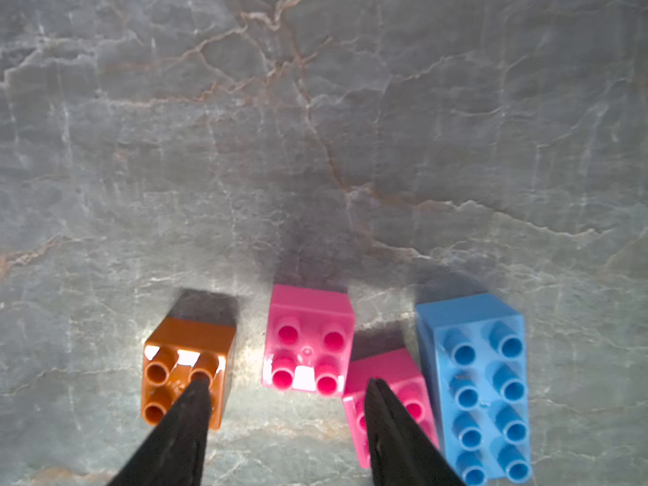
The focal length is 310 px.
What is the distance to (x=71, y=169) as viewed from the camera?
0.107 m

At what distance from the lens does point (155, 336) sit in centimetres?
11.3

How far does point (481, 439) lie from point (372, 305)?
57mm

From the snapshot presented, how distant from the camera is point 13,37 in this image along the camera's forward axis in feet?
0.310

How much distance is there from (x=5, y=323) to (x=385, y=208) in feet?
0.554

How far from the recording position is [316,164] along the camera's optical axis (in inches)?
4.61

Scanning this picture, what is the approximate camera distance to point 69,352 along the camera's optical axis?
0.125 metres

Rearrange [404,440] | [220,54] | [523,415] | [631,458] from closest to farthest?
[404,440]
[220,54]
[523,415]
[631,458]

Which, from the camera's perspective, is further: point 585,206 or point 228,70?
point 585,206

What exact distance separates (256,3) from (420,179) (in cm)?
8.4

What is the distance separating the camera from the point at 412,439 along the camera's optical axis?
0.078 meters

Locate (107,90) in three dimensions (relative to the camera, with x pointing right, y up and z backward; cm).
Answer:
(-8.1, 5.3, -10.2)

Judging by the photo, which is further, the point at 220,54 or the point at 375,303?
the point at 375,303

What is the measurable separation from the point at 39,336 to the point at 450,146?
0.610 feet

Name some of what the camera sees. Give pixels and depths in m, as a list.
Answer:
- pink brick [311,309]: 0.112 m
- orange brick [190,336]: 0.117 m
- desk [81,147]: 0.106 m

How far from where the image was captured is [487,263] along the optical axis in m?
0.134

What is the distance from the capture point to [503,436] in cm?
12.7

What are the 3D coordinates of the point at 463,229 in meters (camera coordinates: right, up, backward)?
(0.054, 0.005, -0.129)
